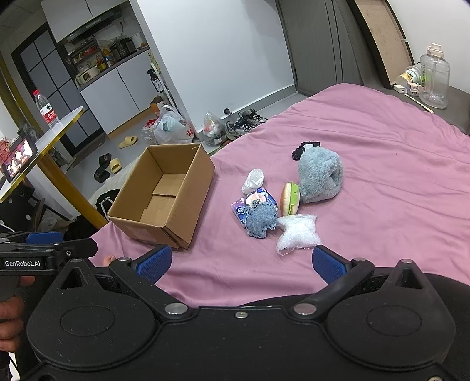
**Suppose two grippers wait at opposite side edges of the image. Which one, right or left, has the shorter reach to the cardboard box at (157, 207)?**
Left.

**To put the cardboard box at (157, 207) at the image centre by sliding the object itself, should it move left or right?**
Right.

